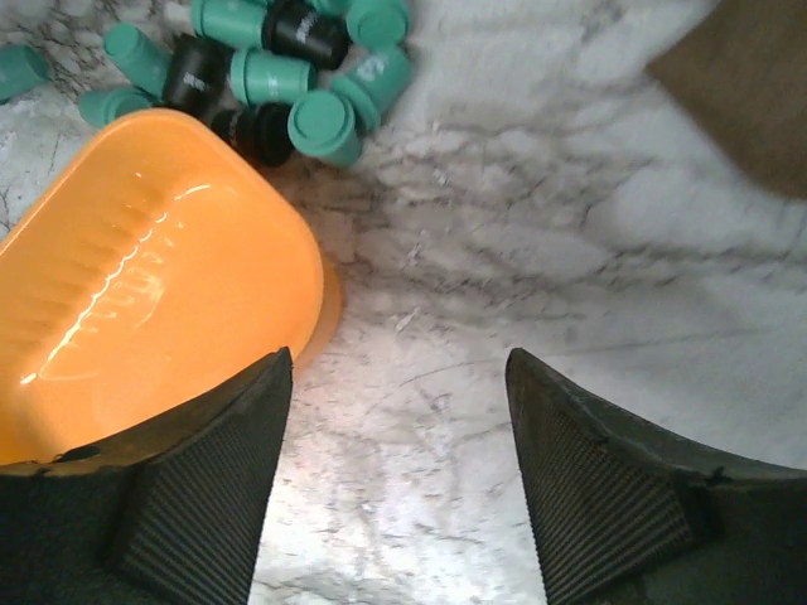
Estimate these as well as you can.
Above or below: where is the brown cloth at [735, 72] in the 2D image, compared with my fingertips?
The brown cloth at [735, 72] appears above the fingertips in the 2D image.
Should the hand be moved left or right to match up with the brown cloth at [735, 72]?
From what I can see, right.
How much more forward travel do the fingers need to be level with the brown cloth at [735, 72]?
I'd say 5.6 in.
